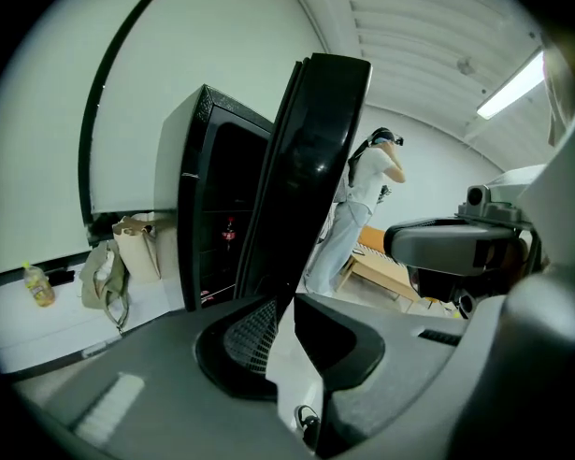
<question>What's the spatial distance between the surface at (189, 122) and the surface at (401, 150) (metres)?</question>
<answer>It's about 2.837 m.</answer>
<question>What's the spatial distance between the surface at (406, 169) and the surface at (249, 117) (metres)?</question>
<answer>It's about 2.700 m.</answer>
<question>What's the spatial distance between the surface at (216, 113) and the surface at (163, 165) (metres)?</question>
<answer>It's about 0.558 m.</answer>
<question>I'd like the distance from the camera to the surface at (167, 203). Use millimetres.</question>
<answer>Estimated at 563 mm.</answer>
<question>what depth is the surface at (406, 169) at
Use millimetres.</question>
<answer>1784 mm, roughly.</answer>
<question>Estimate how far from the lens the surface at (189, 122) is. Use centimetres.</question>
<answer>Around 11.6 cm.</answer>
